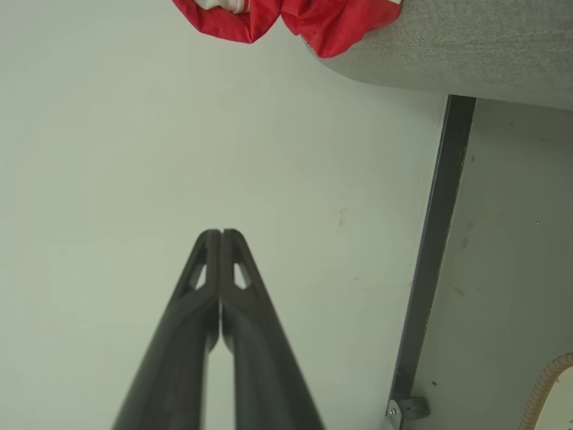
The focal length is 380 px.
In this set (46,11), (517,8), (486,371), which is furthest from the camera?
(486,371)

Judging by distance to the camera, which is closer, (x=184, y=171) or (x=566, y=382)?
(x=566, y=382)

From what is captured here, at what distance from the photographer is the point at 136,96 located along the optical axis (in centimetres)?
52.0

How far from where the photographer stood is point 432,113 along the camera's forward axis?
0.667 meters

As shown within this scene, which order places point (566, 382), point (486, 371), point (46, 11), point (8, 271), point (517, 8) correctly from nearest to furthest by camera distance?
point (517, 8) < point (566, 382) < point (46, 11) < point (8, 271) < point (486, 371)

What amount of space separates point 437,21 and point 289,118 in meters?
0.384

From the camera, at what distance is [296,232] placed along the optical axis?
26.69 inches

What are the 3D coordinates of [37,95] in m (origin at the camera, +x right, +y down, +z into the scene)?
(-0.340, -0.165, 0.480)

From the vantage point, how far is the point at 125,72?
505 mm

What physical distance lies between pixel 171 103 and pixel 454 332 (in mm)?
664

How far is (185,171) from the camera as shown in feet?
1.907

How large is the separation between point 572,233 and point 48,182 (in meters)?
0.730

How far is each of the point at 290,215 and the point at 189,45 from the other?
31.0 cm

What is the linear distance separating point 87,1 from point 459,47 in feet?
1.502

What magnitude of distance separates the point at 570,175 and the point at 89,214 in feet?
2.225

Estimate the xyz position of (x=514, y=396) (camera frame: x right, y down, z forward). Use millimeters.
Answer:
(362, 291, 634)

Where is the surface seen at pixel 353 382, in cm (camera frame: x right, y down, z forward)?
(14.9, 37.9, 86.4)

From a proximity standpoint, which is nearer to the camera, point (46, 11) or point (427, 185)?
point (46, 11)

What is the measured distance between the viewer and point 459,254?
29.10 inches

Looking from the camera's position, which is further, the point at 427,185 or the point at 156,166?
the point at 427,185

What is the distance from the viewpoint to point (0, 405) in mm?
634

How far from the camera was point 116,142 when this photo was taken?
0.535 m

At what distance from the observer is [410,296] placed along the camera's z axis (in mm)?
810
